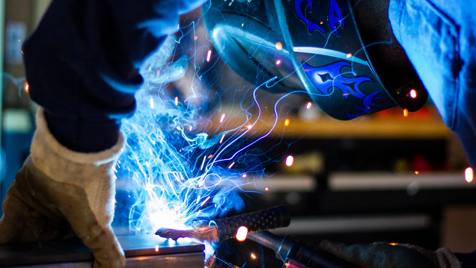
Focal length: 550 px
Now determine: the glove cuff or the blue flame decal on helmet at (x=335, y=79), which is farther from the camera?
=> The farther one is the blue flame decal on helmet.
